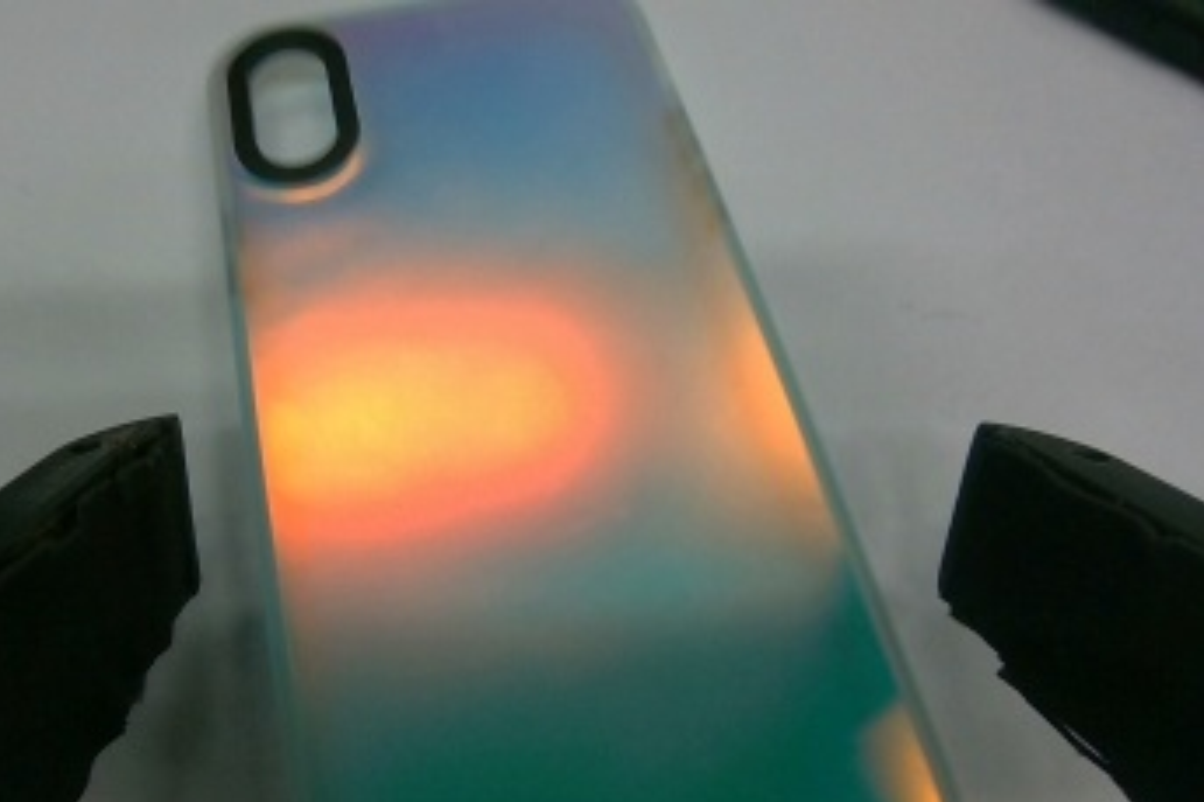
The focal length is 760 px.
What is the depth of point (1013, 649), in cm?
7.8
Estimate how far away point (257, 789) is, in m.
0.096
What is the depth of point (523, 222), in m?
0.119
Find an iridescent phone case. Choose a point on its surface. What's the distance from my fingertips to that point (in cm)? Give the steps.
Where the fingertips would meet: pixel (561, 471), depth ≈ 11.4 cm
Iridescent phone case: pixel (586, 660), depth ≈ 8.4 cm
Forward = object depth - fingertip depth = 8.4 - 11.4 = -3.0 cm
Right of the fingertips ≈ 0.0 cm
Down from the fingertips ≈ 1.9 cm
Distance = √(forward² + right² + down²) = √((-3.0)² + 0.0² + 1.9²) = 3.6 cm
